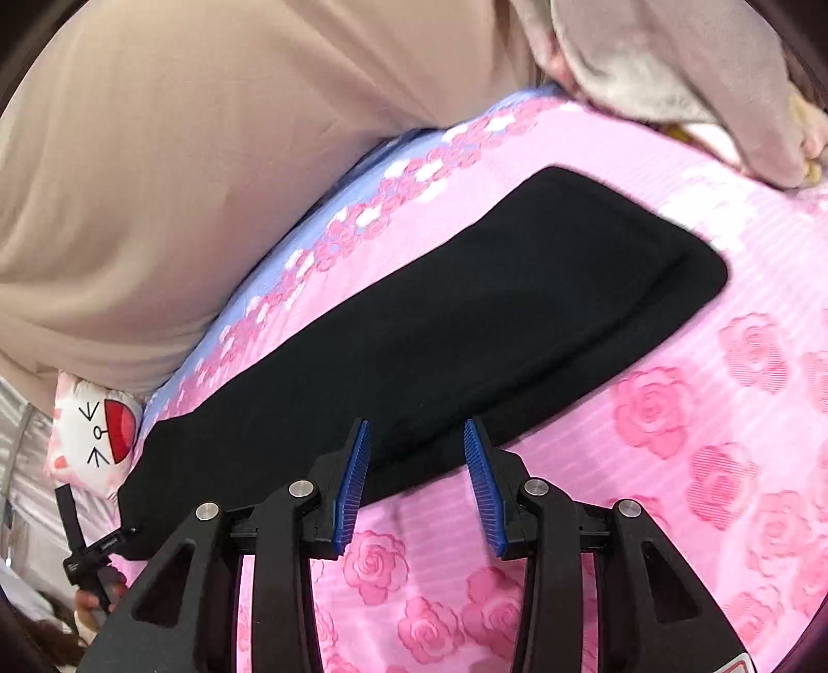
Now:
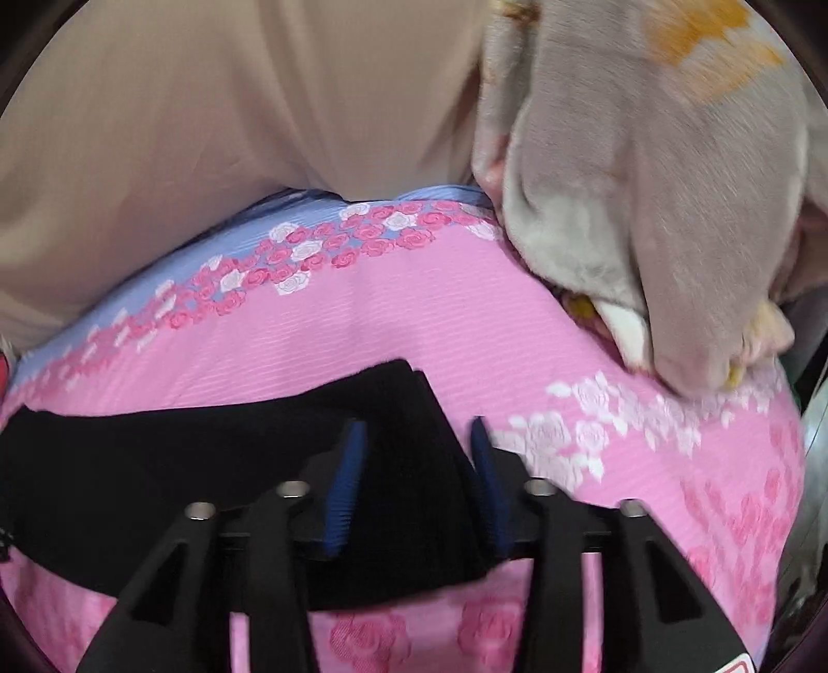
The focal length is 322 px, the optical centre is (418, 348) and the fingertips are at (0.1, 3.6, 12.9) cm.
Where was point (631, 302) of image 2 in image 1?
[708, 118]
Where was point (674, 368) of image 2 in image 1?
[765, 161]
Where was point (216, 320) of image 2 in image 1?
[369, 244]
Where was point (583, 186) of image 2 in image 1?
[628, 44]
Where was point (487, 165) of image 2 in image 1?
[549, 56]
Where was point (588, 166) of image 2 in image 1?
[622, 29]
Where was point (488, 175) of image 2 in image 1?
[554, 63]
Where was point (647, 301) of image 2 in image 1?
[719, 113]
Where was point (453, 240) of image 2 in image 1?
[552, 119]
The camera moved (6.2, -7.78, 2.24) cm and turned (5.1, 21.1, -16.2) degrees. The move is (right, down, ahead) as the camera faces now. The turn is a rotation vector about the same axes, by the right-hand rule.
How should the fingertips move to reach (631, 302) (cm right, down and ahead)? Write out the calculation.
In image 1: (708, 118)
Lens distortion: too large to triangulate
Depth ≈ 21.1 cm
Right of the camera ≈ 16.7 cm
Down from the camera ≈ -3.6 cm
From the fingertips = (right, down, depth) - fingertips = (16.7, -3.6, 21.1) - (0.1, 3.6, 12.9) = (16.6, -7.2, 8.2) cm
Is that point where the fingertips would close? no
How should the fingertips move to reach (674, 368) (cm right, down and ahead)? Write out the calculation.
In image 1: (765, 161)
Lens distortion: too large to triangulate
Depth ≈ 19.0 cm
Right of the camera ≈ 19.8 cm
Down from the camera ≈ 1.6 cm
From the fingertips = (right, down, depth) - fingertips = (19.8, 1.6, 19.0) - (0.1, 3.6, 12.9) = (19.7, -2.0, 6.1) cm
Is that point where the fingertips would close? no
